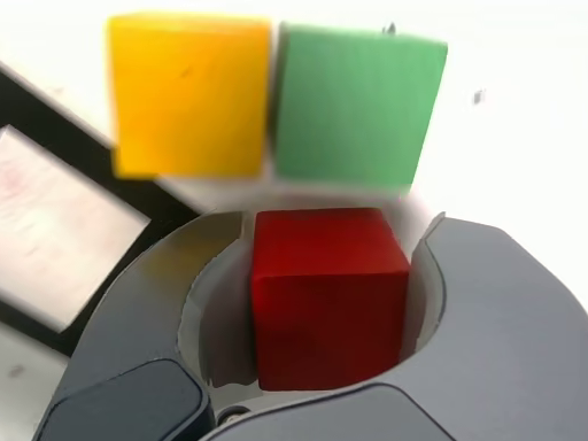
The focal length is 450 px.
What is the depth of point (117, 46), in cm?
11.1
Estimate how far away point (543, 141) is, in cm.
16.2
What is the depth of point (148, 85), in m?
0.116
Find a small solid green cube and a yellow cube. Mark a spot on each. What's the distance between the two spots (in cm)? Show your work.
Small solid green cube: at (357, 91), depth ≈ 11.9 cm
Yellow cube: at (188, 72), depth ≈ 11.5 cm
Gap across the image ≈ 4.5 cm
Depth gap = 11.9 - 11.5 = 0.4 cm
Total distance = sqrt(gap across the image^2 + depth gap^2) = sqrt(4.5^2 + 0.4^2) = 4.5 cm
